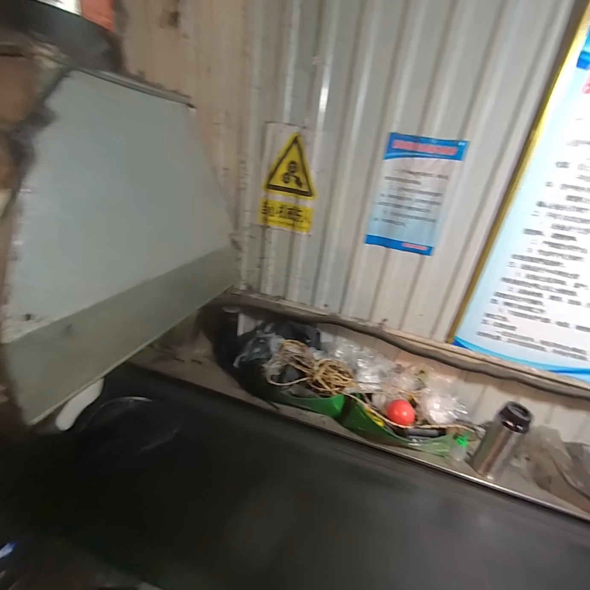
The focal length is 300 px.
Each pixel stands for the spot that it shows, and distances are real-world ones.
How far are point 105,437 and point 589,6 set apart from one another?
58.39 inches

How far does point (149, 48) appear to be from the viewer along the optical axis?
89.8 cm

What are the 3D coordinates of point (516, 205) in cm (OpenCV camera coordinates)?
(57.5, -23.2, 76.9)

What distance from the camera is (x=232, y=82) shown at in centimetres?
82.7

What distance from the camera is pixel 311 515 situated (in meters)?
0.949

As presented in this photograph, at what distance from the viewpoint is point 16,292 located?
32.4cm

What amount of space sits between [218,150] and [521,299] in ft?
3.289

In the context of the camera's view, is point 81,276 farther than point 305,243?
No

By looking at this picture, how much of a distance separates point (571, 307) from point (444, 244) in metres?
0.390

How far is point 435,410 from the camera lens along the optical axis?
900 mm

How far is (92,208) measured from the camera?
405mm

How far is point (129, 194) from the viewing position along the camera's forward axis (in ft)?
1.520

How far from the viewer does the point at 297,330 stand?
1.042 meters

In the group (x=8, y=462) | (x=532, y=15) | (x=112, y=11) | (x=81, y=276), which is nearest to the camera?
(x=81, y=276)

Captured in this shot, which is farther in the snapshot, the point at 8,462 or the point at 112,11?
the point at 8,462

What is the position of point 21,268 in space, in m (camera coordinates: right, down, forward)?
(-0.299, -0.029, 0.323)

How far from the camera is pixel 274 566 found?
0.872m

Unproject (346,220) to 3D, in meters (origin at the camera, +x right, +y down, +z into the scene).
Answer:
(0.156, -0.227, 0.907)

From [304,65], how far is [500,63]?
455 mm

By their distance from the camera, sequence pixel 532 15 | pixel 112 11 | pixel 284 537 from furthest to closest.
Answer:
pixel 284 537 > pixel 532 15 > pixel 112 11

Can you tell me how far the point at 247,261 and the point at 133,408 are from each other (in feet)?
1.936

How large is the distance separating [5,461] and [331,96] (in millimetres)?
1242

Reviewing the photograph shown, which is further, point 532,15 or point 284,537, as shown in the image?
point 284,537
